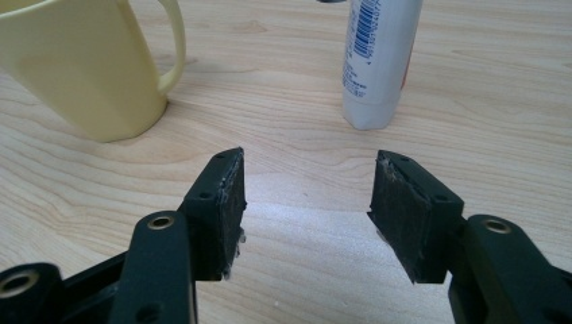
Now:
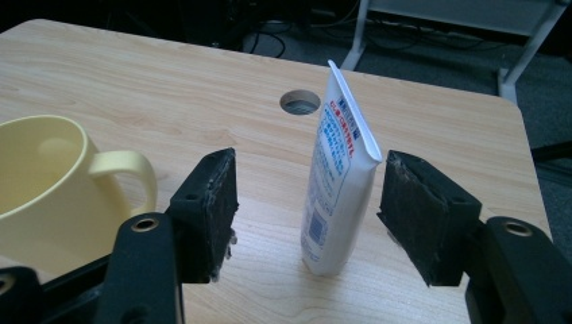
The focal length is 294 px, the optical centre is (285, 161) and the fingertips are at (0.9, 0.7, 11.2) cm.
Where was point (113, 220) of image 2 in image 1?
[144, 82]
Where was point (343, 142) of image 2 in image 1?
out of view
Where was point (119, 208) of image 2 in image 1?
[147, 67]
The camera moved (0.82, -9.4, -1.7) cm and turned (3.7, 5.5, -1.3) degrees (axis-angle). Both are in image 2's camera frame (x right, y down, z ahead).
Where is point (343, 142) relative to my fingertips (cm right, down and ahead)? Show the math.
In image 1: out of view, so can't triangulate
Depth ~ 12.5 cm
Right of the camera = (x - centre x) * depth / focal length = (343 - 285) * 12.5 / 294 = 2.5 cm
Down from the camera = (y - centre y) * depth / focal length = (142 - 161) * 12.5 / 294 = -0.8 cm
Offset = (right, down, depth) - fingertips = (2.5, -0.8, 12.5) - (0.9, 0.7, 11.2) = (1.6, -1.5, 1.3) cm
Would closing now pinch that exact spot? no
